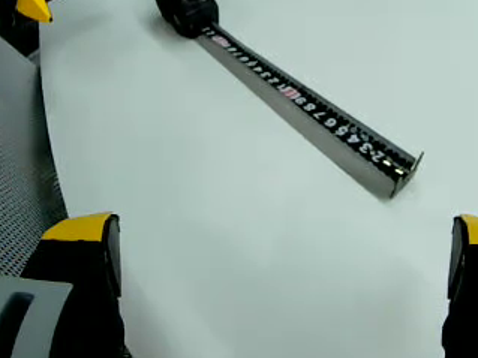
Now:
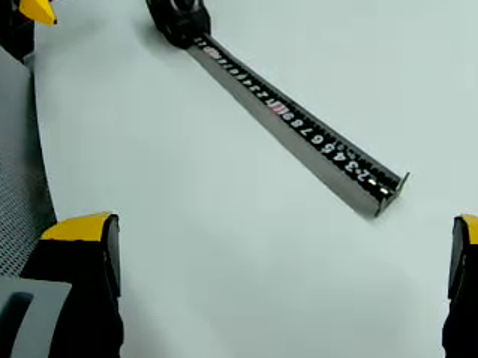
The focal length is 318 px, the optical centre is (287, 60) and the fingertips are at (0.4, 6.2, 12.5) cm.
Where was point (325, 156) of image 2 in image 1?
[339, 138]
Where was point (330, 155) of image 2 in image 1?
[344, 137]
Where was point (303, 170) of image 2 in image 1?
[316, 153]
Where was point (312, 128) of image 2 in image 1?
[325, 111]
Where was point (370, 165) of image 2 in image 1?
[384, 146]
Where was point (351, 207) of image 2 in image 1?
[366, 188]
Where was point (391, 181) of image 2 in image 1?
[406, 162]
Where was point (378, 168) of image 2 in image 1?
[393, 149]
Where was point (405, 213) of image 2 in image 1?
[418, 195]
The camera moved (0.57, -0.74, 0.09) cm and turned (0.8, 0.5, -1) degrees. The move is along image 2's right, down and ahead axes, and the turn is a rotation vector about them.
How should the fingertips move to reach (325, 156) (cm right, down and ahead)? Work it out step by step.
Same point in image 1: (339, 138)
Lens distortion: small
With the camera's turn undone = (339, 138) rotated by (-0.8, -0.5, 1) degrees = (335, 143)
Shift in y = 143 - 156 = -13 px
Pixels from centre = 143 - 60 = 83 px
Depth = (focal length * move down - pixels from centre * move ahead) / shift = (318 * (-0.74) - 83 * 0.09) / (-13) = (-235.32 - 7.47) / (-13) = -242.79 / (-13) = 18.7 cm
Right of the camera: about 2.4 cm
Down from the camera: about 5.8 cm
Offset = (right, down, depth) - fingertips = (2.4, 5.8, 18.7) - (0.4, 6.2, 12.5) = (2.0, -0.4, 6.2) cm
Between the fingers? no
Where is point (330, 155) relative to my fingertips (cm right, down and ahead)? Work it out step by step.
Same point in image 1: (344, 137)
Lens distortion: too large to triangulate
Estimated depth: about 19.2 cm
Right of the camera: about 2.7 cm
Down from the camera: about 5.9 cm
Offset = (right, down, depth) - fingertips = (2.7, 5.9, 19.2) - (0.4, 6.2, 12.5) = (2.3, -0.3, 6.7) cm
Between the fingers? no
